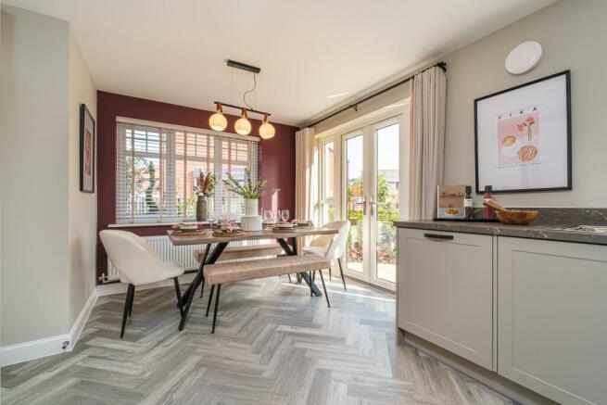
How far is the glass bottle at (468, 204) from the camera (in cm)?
206.7
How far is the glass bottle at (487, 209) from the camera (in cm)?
197.6
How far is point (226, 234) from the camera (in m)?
2.345
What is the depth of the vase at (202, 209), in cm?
296.9
